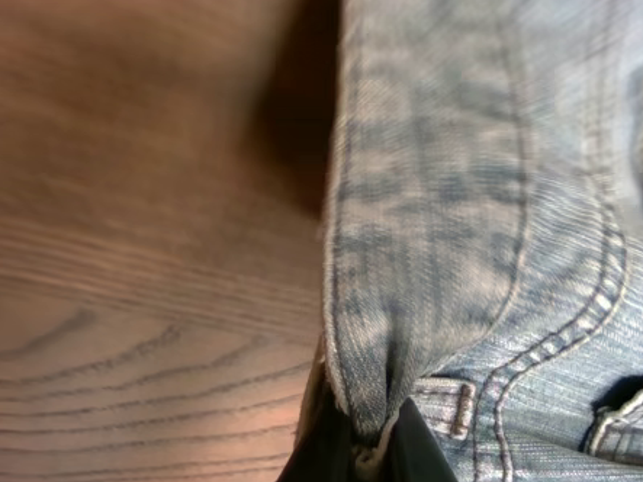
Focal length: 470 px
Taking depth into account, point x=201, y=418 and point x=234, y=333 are 38 millimeters apart.
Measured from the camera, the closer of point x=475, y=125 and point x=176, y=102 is point x=176, y=102.
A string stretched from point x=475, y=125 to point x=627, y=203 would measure 86 millimeters.
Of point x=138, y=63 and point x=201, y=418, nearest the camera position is point x=138, y=63.
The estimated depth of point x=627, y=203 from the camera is 203 millimeters.
